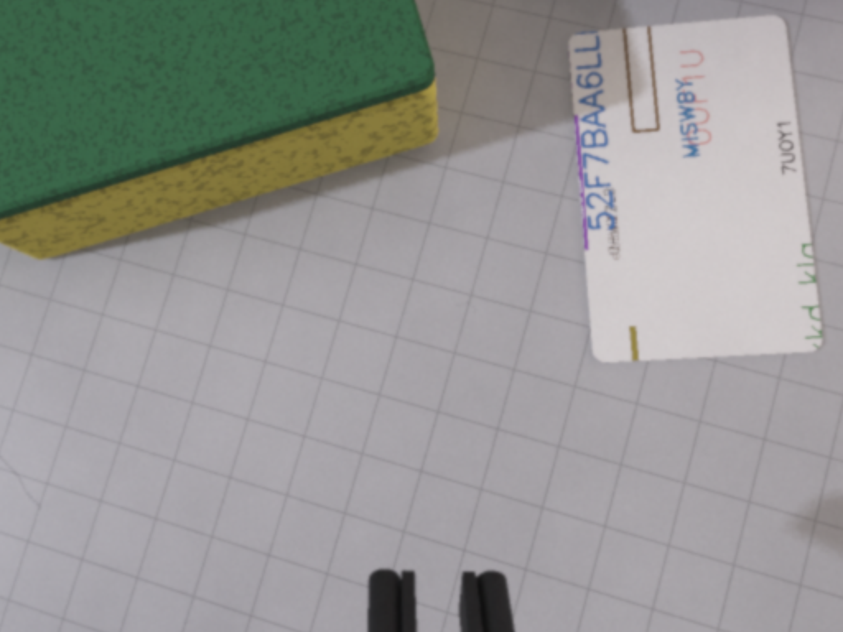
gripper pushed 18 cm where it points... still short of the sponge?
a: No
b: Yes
a
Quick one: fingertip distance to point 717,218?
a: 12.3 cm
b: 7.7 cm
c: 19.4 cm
a
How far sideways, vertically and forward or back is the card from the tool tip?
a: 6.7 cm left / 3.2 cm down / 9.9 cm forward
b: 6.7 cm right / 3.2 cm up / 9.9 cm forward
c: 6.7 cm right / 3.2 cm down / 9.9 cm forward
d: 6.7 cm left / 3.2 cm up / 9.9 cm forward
b
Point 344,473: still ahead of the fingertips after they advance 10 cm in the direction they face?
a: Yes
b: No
b
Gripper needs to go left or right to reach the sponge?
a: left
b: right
a
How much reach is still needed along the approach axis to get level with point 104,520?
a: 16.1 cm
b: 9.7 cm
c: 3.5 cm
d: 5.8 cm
d
